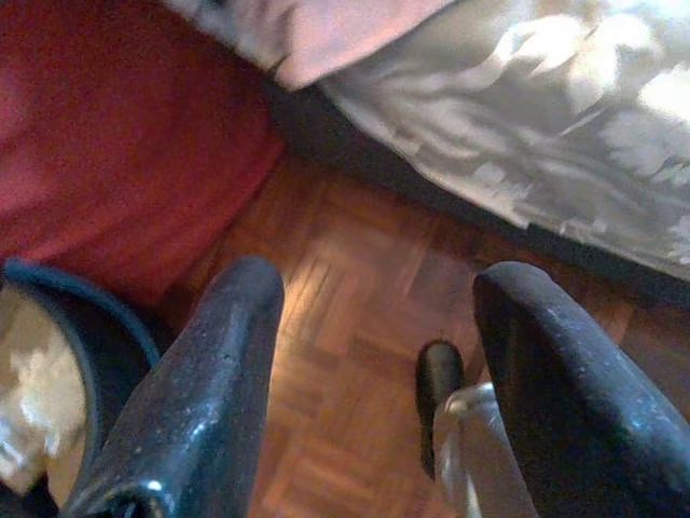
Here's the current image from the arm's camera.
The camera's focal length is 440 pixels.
Query: what is distance of the parquet floor located at (345, 324) to the camera
[inches]
Result: Approx. 25.9in.
Query: Is point (83, 360) or point (317, 308) the nearer one?
Result: Point (83, 360).
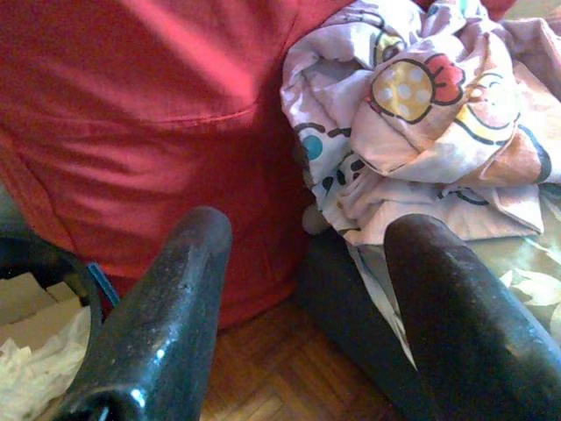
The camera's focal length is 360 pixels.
Query: what is distance of the red pillow located at (159, 132) to the camera
[inches]
Result: Approx. 12.9in.
Query: Is point (86, 267) or point (544, 303) the nearer one?
Result: Point (544, 303).
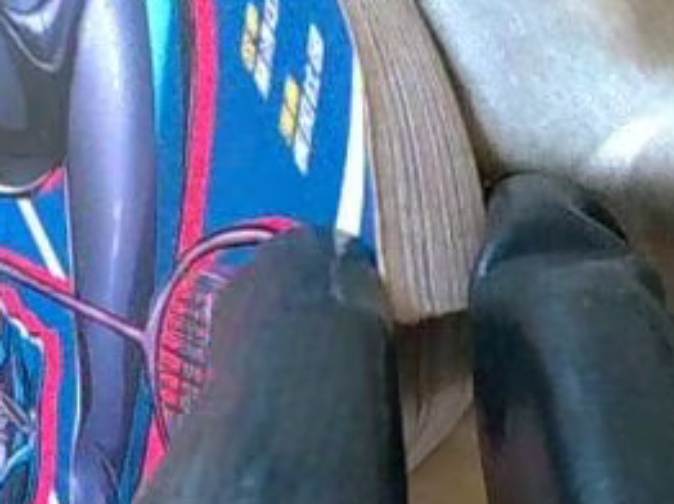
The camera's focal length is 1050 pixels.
Query: what is distance of the comic book located at (32, 145) to the camera
[inches]
Result: Approx. 5.9in.
